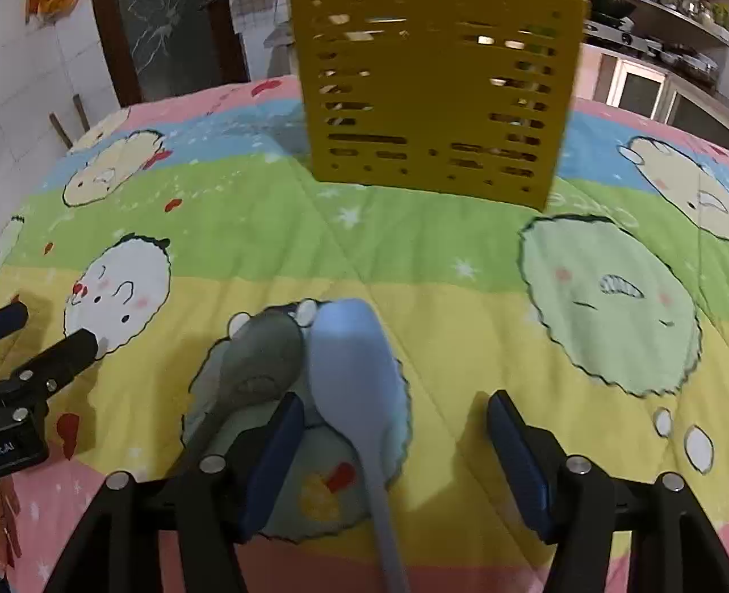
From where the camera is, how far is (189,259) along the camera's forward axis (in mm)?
186

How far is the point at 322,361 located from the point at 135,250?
0.165 meters

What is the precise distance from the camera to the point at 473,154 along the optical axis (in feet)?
0.586

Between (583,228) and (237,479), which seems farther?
(583,228)

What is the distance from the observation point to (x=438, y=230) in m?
0.178

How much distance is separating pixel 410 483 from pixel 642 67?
1576mm

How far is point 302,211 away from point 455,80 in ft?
0.369

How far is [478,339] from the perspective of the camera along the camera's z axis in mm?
137

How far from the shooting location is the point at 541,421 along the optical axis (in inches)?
4.42

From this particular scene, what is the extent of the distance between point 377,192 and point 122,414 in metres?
0.185

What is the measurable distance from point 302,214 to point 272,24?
56.97 inches

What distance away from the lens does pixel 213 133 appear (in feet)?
0.945

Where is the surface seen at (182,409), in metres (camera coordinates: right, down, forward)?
(-0.079, 0.048, 0.130)

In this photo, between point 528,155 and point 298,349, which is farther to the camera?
point 528,155

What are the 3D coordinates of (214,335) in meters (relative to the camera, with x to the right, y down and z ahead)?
(-0.070, 0.018, 0.152)

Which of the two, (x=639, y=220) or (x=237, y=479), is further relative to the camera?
(x=639, y=220)

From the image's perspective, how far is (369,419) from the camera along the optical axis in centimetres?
11.9

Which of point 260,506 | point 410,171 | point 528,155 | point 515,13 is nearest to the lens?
point 260,506

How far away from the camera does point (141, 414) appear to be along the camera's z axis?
12.9 centimetres

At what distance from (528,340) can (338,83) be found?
165 mm

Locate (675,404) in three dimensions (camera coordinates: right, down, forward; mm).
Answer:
(136, 48, 103)

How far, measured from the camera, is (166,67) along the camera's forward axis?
3.749ft

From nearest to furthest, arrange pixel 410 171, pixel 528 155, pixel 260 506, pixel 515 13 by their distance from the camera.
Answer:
pixel 260 506, pixel 515 13, pixel 528 155, pixel 410 171
